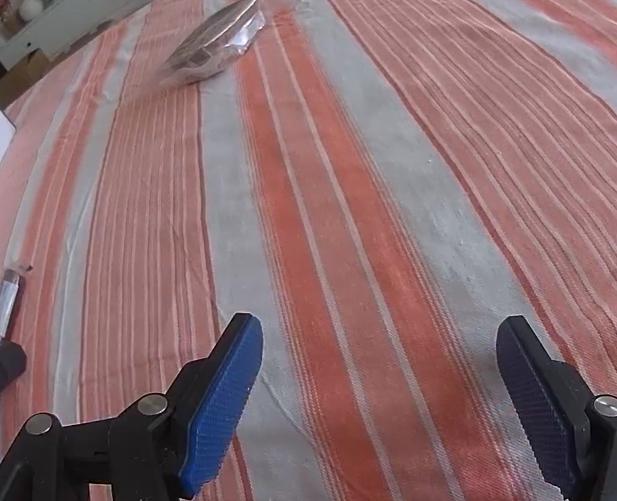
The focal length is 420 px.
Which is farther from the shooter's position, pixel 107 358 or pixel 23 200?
pixel 23 200

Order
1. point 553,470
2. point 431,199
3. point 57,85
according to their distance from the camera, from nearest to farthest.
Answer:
point 553,470 < point 431,199 < point 57,85

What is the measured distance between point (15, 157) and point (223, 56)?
291mm

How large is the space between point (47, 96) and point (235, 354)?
1.659 feet

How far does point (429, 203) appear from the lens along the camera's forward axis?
0.519 ft

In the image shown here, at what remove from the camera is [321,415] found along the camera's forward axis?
13.1 centimetres

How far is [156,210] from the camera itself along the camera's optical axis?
218mm

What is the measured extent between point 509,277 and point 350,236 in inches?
2.49

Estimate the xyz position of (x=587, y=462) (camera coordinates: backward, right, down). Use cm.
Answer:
(-5.7, 4.9, 4.1)

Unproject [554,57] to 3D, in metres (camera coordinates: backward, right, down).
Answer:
(-0.175, 0.127, -0.101)

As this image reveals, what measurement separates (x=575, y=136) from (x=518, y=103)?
0.032 metres

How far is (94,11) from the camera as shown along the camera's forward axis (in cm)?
219.7

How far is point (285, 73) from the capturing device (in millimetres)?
245

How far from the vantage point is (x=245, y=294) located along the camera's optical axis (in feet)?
0.550

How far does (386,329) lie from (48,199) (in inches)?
10.92

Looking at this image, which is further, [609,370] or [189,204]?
[189,204]

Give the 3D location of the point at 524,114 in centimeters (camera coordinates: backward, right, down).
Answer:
(-16.3, 9.6, -6.1)

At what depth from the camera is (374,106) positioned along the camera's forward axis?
0.200m

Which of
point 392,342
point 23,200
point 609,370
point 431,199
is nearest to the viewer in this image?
point 609,370

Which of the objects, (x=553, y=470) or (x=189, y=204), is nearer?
(x=553, y=470)

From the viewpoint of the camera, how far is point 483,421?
11.1cm

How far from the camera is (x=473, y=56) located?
0.197 meters

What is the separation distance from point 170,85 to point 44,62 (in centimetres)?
288.2
